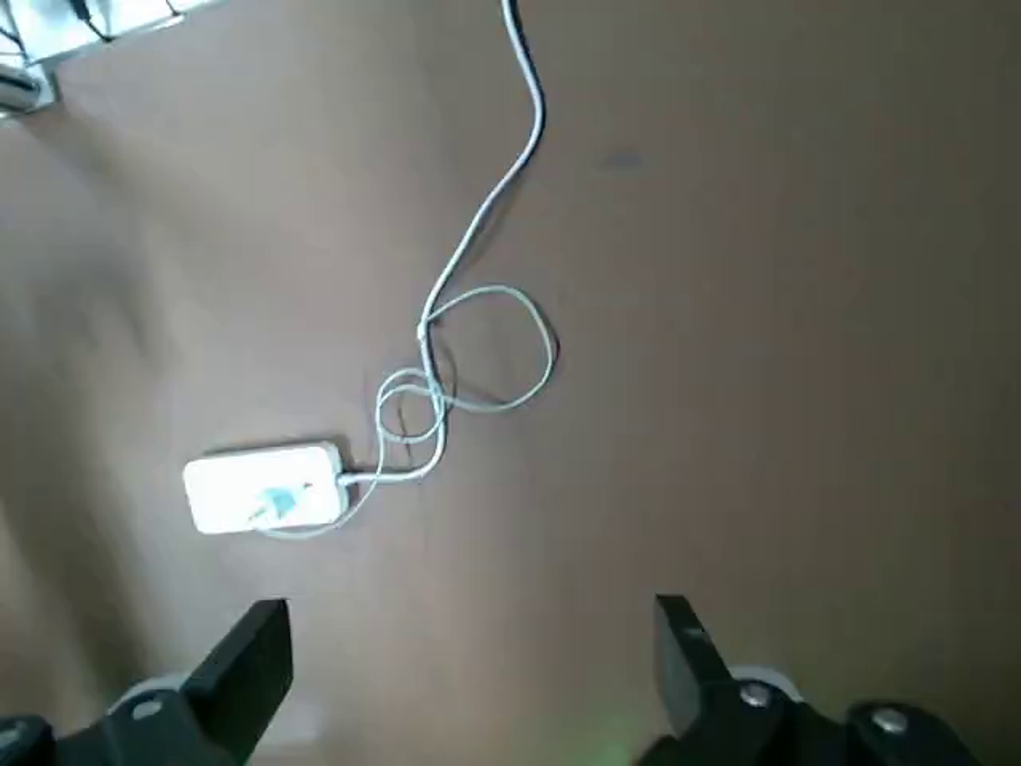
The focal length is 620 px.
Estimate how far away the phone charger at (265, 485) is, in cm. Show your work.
True size ≈ 9.6 cm
Endpoints: (261, 448), (270, 529)
Size in the image = √((270 - 261)² + (529 - 448)²) = 81 px
Depth = focal length · true size / size in the image = 620 · 9.6 / 81 = 73.5 cm
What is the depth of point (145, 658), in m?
0.805
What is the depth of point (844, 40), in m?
0.570
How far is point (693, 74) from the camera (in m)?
0.592
